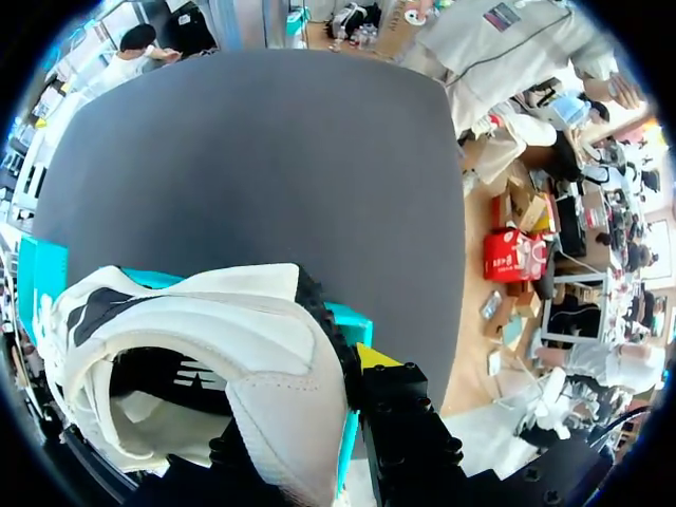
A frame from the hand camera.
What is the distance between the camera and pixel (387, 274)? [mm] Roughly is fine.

371 millimeters

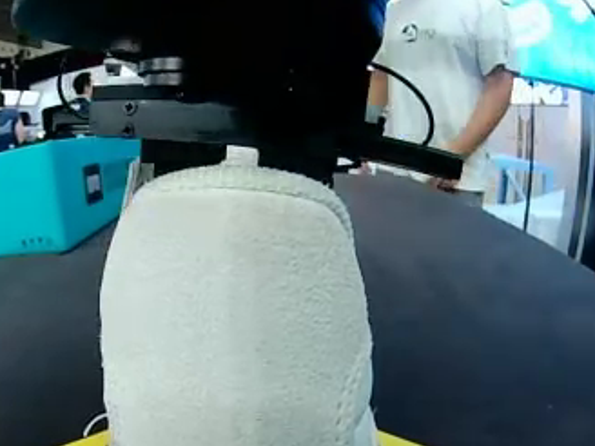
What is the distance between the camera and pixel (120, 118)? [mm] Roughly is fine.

106 millimeters

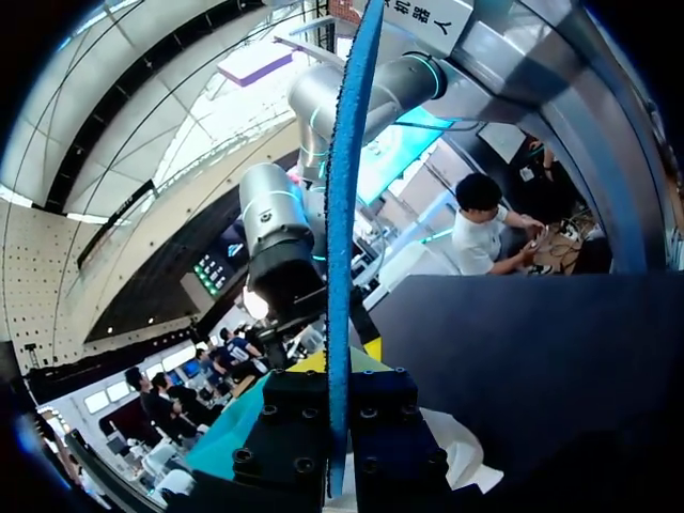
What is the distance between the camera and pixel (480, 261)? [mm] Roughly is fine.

1129 millimeters

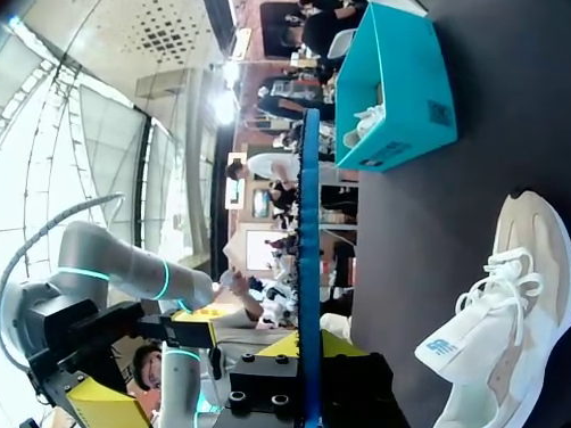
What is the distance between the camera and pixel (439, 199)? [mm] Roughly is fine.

373 millimeters

